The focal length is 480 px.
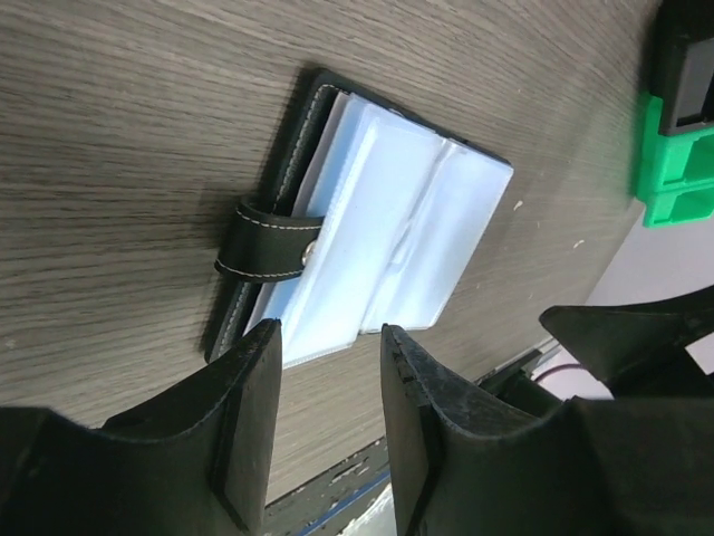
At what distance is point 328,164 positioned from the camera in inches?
5.67

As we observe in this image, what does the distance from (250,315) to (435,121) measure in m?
0.108

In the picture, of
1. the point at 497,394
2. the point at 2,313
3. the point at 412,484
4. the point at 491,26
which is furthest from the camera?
the point at 497,394

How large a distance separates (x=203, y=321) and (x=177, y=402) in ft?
0.252

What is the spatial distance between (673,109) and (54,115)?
0.411 m

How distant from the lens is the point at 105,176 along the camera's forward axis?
0.354 ft

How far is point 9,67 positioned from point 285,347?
0.110 m

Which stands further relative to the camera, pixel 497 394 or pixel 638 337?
pixel 497 394

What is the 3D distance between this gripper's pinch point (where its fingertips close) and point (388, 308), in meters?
0.081

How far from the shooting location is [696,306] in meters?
0.281

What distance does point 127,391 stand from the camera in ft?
0.483

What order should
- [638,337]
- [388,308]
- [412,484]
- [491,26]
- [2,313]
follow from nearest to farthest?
[412,484] < [2,313] < [491,26] < [388,308] < [638,337]

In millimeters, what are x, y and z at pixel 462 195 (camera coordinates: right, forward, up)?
(48, 223, 33)

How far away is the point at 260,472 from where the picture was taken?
4.21 inches

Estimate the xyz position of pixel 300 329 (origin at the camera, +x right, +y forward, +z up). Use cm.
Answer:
(-2.0, 16.8, -2.2)

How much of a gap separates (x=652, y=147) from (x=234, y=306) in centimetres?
46.9

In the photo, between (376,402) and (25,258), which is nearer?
(25,258)

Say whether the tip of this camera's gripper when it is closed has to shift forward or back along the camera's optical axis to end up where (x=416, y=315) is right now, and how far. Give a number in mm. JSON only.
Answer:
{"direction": "forward", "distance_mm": 102}

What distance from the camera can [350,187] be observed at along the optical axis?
15.1cm

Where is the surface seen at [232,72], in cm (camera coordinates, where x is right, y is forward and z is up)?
(-3.1, 11.8, 4.9)

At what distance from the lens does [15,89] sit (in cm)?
8.7

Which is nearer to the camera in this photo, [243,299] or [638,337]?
[243,299]

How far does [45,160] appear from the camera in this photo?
0.097 m

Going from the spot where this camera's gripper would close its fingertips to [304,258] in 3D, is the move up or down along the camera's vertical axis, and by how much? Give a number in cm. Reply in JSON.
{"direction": "up", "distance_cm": 2.2}

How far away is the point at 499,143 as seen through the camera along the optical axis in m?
0.250

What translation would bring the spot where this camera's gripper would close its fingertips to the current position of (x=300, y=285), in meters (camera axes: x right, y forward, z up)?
(-0.009, 0.006, 0.013)

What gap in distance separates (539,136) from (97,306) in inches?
9.95
